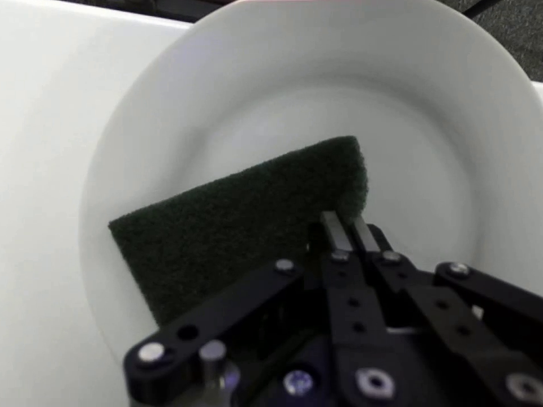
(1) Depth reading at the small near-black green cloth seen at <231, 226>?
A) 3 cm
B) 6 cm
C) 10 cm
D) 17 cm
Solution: D
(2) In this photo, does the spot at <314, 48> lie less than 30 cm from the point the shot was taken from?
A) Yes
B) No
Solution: A
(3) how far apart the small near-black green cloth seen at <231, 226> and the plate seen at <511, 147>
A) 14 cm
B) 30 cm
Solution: A
